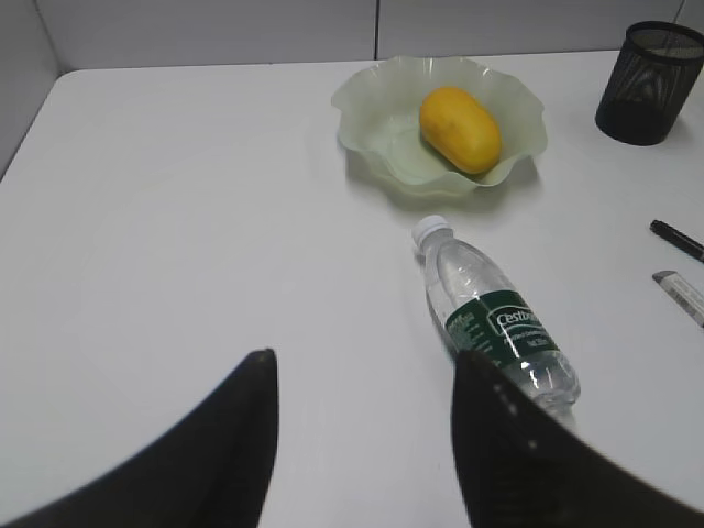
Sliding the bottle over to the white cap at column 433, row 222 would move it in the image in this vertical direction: up.
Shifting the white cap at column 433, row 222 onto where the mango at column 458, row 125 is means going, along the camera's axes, 34 mm to the right, 96 mm up and 72 mm forward.
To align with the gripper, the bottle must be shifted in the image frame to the left.
